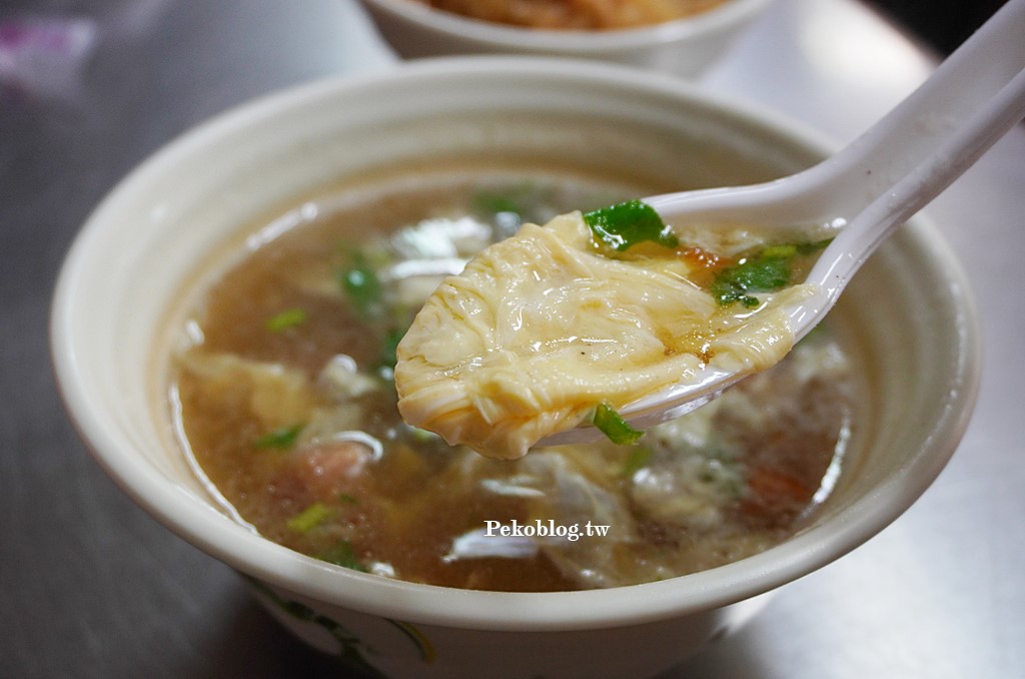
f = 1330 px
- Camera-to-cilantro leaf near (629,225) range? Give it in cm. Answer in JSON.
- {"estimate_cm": 22}
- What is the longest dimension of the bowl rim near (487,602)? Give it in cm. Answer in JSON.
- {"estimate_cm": 14}
